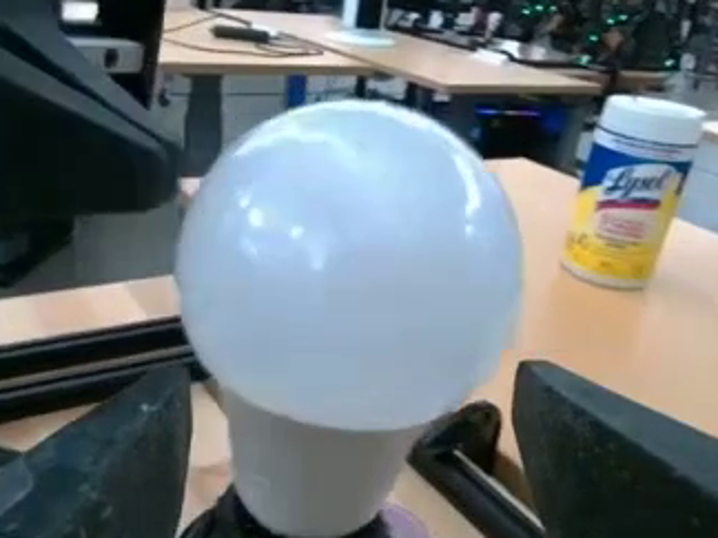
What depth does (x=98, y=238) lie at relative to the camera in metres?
2.56

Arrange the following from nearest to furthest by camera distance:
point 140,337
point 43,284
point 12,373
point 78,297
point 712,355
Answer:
point 12,373
point 140,337
point 78,297
point 712,355
point 43,284

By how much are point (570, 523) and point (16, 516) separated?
6.6 cm

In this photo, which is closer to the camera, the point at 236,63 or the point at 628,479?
the point at 628,479

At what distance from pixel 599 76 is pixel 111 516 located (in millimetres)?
3139

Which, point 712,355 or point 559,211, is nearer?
point 712,355

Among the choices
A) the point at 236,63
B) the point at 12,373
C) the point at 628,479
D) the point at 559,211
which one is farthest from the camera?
the point at 236,63

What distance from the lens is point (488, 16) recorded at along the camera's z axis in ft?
12.23

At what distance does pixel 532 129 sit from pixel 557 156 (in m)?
0.16

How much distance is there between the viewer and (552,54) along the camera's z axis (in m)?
3.24

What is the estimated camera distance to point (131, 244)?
8.376ft

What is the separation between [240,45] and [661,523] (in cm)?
216.5

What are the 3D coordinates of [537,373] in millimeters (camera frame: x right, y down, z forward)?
(25, 15, 103)

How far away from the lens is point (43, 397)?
0.49m

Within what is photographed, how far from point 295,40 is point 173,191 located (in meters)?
2.35

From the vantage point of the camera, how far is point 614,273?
2.858ft

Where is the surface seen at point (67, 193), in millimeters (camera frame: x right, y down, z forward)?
(-51, -13, 122)

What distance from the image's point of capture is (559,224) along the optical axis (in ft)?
3.53

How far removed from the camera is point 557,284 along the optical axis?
86.5 centimetres

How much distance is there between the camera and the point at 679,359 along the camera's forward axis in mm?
729

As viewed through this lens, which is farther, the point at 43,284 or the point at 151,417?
the point at 43,284

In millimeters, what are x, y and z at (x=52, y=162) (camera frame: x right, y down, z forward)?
(-53, -19, 120)

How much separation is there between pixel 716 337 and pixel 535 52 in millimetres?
2612
